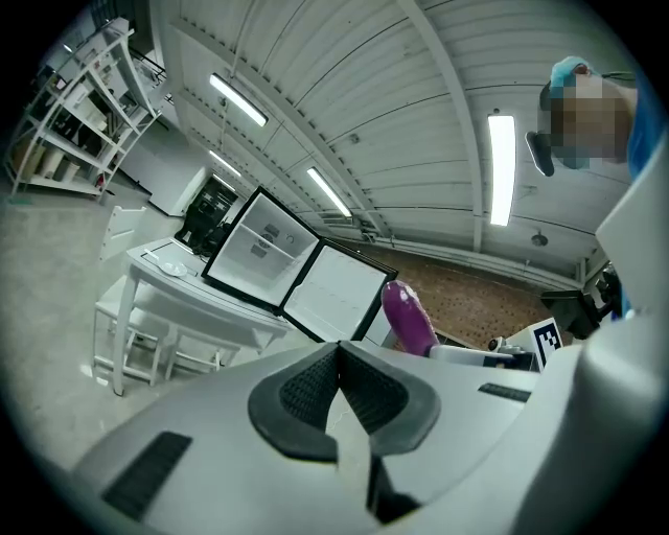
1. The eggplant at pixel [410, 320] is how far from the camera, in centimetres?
17.0 centimetres
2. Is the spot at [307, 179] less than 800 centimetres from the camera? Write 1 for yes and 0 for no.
1
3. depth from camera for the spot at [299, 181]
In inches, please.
142.4 inches
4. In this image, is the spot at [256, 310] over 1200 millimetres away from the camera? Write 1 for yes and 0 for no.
0
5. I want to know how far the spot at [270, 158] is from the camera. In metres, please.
3.189 metres
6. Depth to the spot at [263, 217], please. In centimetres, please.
83.1 centimetres
